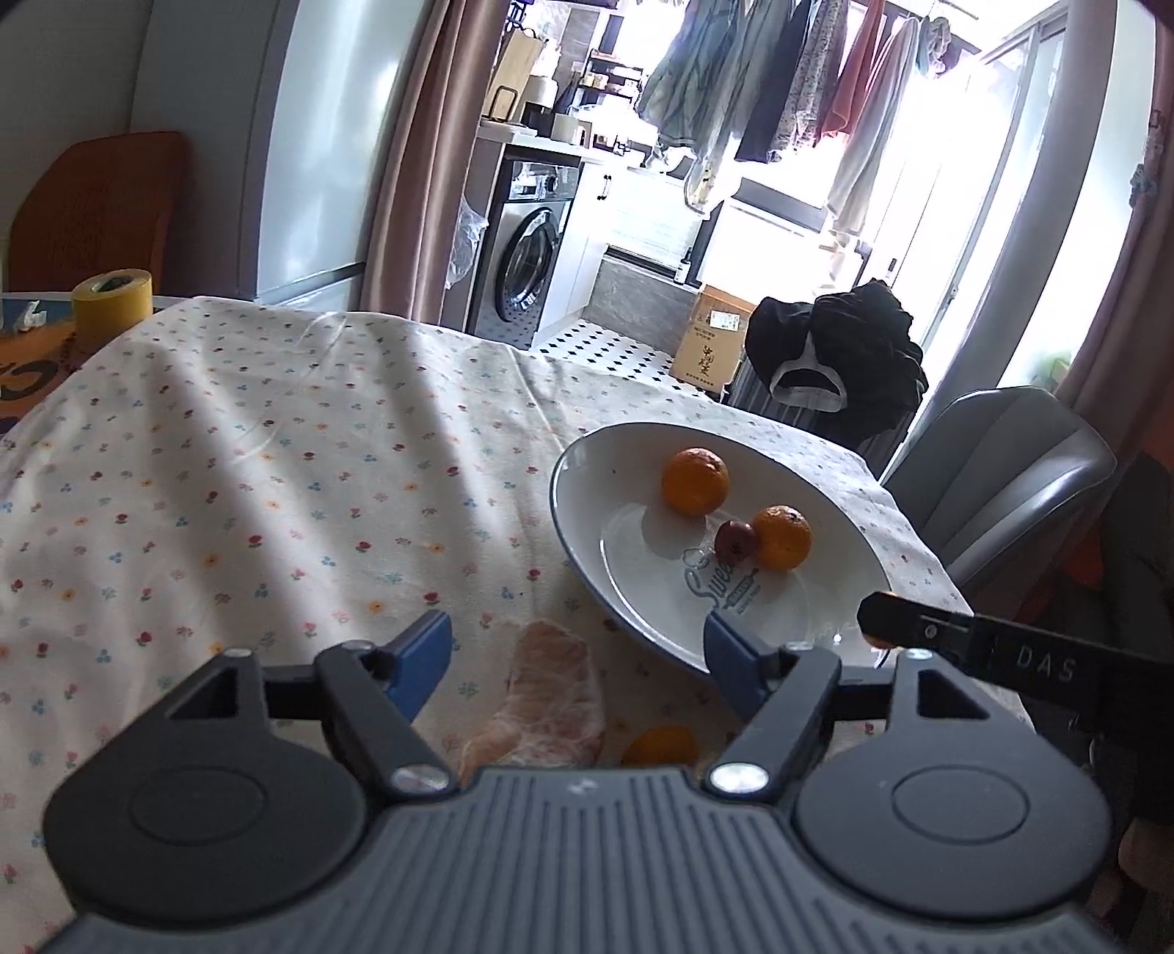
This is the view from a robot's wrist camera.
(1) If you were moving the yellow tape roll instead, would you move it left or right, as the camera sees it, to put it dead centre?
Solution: Right.
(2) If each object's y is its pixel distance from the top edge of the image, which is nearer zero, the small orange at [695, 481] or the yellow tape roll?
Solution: The yellow tape roll.
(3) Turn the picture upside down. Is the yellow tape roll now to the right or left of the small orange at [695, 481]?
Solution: Right.
